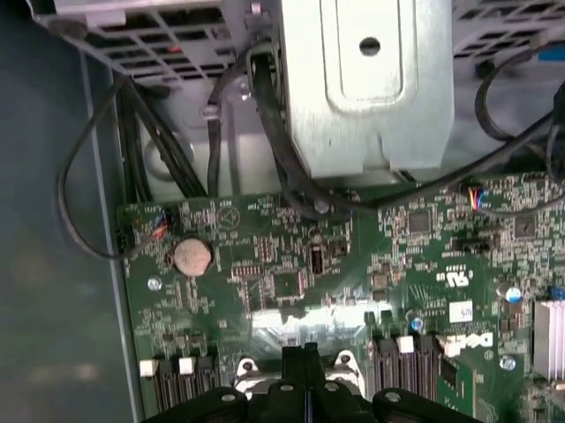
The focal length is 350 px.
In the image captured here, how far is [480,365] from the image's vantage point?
199 millimetres

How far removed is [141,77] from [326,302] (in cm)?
15.2

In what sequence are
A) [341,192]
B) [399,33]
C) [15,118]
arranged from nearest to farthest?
[399,33]
[15,118]
[341,192]

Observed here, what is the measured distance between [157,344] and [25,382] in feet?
0.27

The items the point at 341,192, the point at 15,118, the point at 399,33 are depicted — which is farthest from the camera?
the point at 341,192

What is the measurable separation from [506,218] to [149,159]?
200 mm

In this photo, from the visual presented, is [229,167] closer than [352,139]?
No

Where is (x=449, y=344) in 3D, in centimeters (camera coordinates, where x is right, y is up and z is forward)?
(8.5, -6.5, 17.5)

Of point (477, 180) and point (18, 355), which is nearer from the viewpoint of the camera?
point (18, 355)

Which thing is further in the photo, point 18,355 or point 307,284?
point 307,284

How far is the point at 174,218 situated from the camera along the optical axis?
7.07 inches

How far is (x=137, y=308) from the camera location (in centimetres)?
19.4

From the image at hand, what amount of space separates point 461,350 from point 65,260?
0.21m

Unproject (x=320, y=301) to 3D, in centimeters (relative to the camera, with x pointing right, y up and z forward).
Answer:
(2.2, -4.8, 19.4)

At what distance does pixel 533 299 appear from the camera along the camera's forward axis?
0.19 m

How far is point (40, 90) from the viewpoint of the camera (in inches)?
5.45

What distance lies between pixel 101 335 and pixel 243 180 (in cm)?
10.7

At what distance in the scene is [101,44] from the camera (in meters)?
0.13

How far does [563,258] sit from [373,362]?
4.71 inches

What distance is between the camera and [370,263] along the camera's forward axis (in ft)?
0.63

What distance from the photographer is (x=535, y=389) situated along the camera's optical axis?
0.660 feet

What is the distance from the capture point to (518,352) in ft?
0.65

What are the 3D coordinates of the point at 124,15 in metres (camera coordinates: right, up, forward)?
(-0.046, 0.060, 0.103)
